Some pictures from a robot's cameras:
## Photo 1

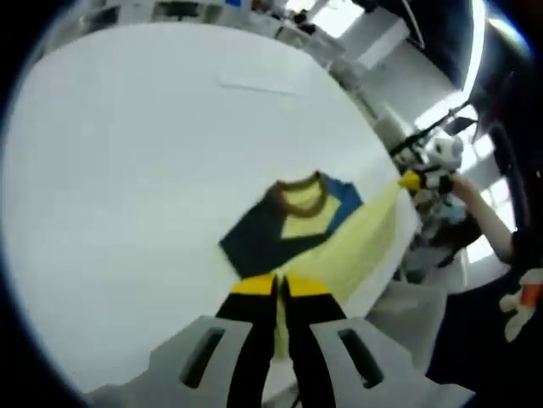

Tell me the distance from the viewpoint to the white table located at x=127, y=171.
Depth: 6.9 inches.
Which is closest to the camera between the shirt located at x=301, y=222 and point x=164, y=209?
Point x=164, y=209 is nearer the lens.
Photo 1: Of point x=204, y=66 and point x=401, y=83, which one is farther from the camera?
Point x=401, y=83, it's more distant.
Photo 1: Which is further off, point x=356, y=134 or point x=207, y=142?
Point x=356, y=134 is farther.
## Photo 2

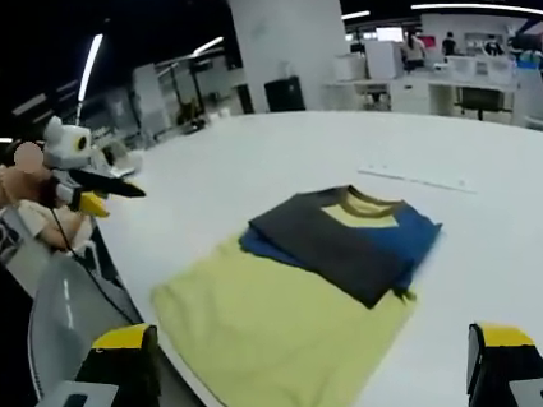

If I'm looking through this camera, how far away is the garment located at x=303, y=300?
13.7 inches from the camera.
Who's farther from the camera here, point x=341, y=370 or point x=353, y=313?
My answer is point x=353, y=313.
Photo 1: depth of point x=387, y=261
Maybe 15.3 inches.
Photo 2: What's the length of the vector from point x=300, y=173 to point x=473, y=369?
Just about 26.4 inches.
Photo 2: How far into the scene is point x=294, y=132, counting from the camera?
43.7 inches or so.
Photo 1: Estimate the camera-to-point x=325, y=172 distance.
15.3 inches.
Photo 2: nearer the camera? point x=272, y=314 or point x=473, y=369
Point x=473, y=369 is closest.
